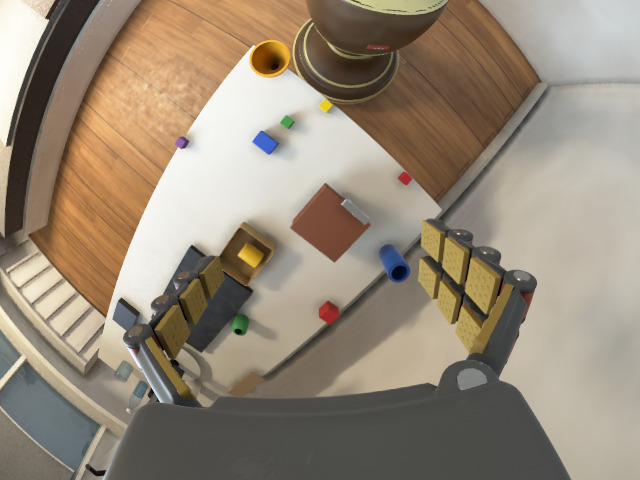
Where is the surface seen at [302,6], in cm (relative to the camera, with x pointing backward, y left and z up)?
(-107.0, 9.8, 131.0)

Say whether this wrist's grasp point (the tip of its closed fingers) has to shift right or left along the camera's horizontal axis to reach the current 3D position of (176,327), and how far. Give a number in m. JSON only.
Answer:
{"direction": "left", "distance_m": 0.066}

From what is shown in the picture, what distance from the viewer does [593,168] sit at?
2.135 feet

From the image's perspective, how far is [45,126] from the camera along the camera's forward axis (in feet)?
3.17

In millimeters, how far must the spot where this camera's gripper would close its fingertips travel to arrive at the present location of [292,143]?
598

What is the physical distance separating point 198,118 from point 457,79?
143.5 cm

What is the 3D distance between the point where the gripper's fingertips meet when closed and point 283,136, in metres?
0.60

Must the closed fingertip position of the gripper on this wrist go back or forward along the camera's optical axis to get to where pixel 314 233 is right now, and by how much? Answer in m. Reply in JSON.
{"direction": "forward", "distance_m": 0.509}

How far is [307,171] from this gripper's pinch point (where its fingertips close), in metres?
0.59

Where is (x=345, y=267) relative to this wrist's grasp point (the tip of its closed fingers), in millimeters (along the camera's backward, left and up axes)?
(-667, -81, -75)

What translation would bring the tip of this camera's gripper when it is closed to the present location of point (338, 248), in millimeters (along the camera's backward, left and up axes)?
(-525, -48, -10)

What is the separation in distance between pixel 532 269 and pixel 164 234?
52.17 inches

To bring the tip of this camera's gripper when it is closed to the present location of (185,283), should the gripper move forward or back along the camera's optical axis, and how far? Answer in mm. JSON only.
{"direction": "back", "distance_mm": 38}

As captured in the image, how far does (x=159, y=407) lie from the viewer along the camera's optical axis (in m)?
0.04

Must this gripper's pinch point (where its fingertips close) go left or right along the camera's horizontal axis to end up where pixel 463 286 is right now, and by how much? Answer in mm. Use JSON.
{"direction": "right", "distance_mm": 80}

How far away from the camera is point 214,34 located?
1114 millimetres

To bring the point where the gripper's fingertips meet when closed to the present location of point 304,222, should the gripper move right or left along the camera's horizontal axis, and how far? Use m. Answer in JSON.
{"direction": "left", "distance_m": 0.040}

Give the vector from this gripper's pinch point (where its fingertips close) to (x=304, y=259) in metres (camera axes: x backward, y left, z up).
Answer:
(-0.655, 0.049, -0.048)

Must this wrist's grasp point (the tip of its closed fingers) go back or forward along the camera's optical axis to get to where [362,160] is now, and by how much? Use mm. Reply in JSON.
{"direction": "forward", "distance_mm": 542}

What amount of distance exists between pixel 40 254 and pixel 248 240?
8.664 feet
